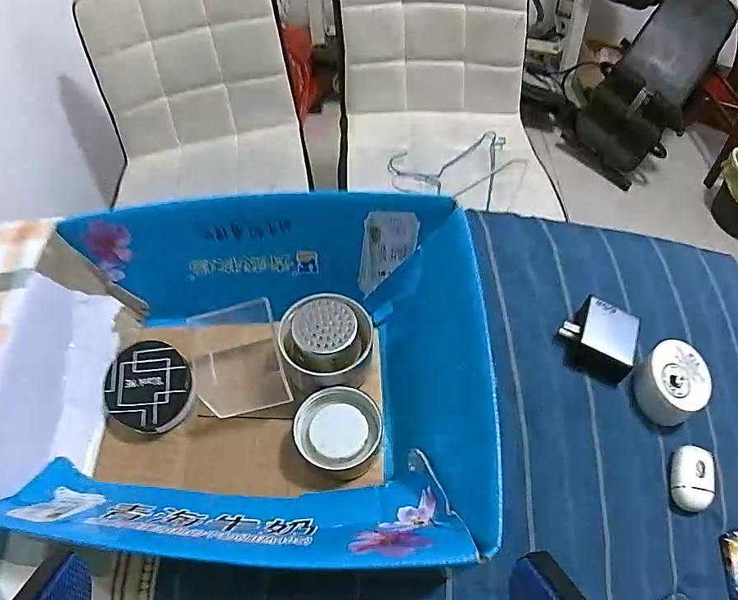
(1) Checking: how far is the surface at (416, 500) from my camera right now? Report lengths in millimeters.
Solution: Maybe 306 millimeters.
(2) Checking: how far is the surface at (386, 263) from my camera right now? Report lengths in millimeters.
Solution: Maybe 394 millimeters.
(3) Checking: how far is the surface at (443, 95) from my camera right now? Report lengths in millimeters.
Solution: Maybe 1054 millimeters.
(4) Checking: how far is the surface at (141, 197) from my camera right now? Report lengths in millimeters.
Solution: Maybe 976 millimeters.
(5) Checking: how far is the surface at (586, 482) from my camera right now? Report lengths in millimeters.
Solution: Maybe 360 millimeters.
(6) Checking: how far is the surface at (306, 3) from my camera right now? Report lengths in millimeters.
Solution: Maybe 1687 millimeters.
